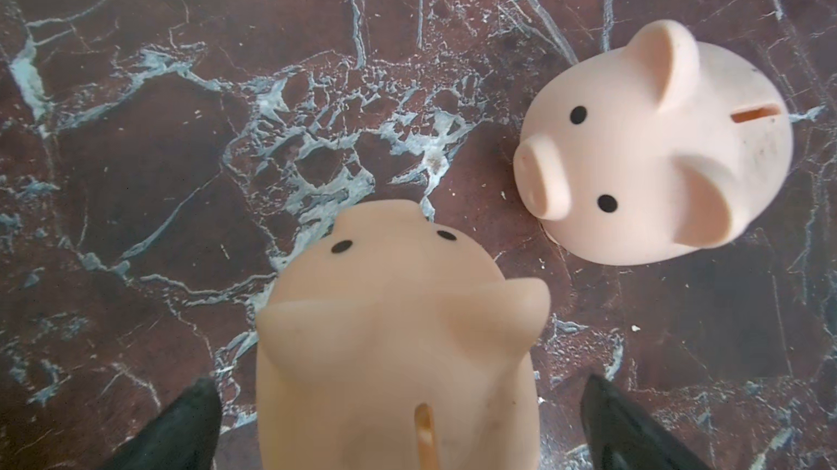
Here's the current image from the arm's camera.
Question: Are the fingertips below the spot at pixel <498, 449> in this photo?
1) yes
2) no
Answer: 2

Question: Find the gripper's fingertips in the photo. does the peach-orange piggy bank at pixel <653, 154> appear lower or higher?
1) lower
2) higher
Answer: 2

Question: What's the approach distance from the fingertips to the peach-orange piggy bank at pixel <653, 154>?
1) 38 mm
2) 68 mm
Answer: 2

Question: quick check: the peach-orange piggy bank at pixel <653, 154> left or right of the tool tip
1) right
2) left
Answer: 1

